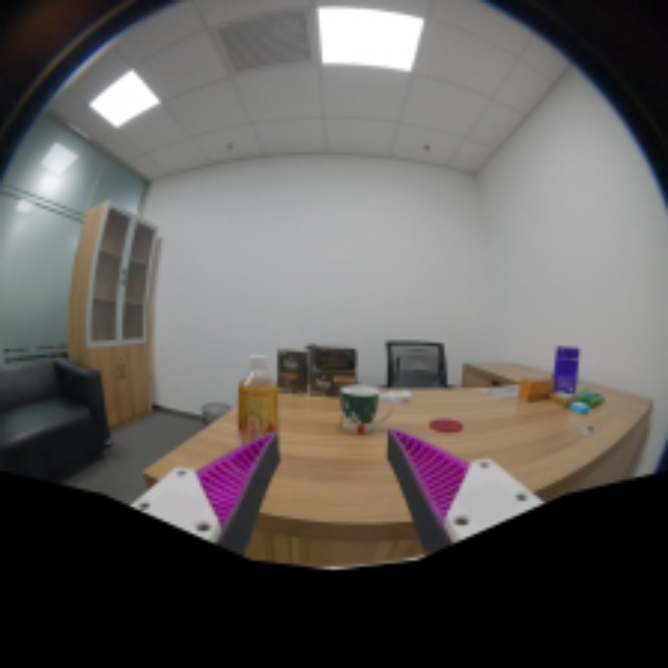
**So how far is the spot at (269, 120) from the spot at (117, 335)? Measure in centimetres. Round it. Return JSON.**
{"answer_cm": 214}

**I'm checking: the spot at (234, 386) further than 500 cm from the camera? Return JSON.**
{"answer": false}

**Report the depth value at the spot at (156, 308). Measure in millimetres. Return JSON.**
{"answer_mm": 2063}

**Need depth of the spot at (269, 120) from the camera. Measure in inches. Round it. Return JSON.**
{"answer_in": 59}

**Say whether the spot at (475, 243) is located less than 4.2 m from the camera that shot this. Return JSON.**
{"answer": true}

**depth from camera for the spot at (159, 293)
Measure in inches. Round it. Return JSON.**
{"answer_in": 81}

